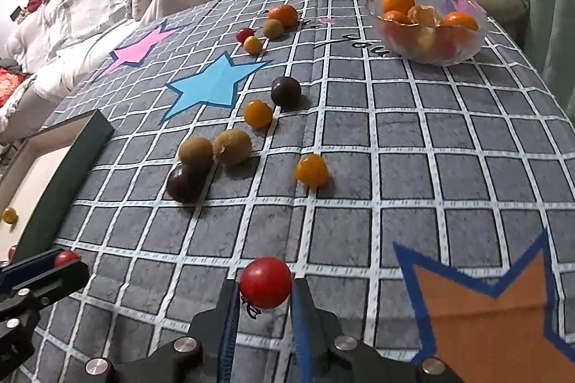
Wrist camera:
The width of the red fruit seen at (266, 280) is 2.2 cm.
Along the camera's viewing axis, the small orange fruit seen at (398, 0) is 21.4 cm out.
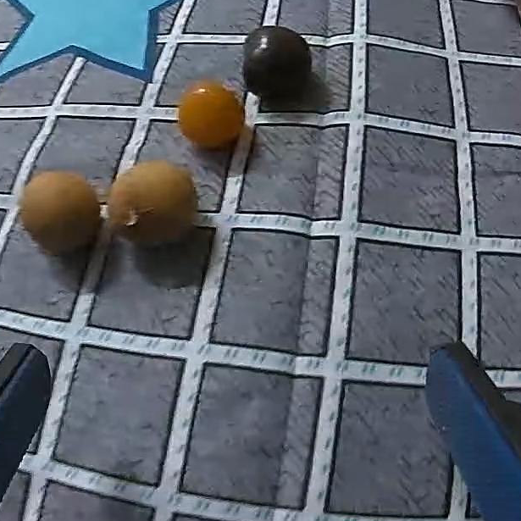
The width of the dark fruit seen at (279, 61) is 2.4 cm.
Along the camera's viewing axis, the dark fruit seen at (279, 61) is 17.3 cm out.
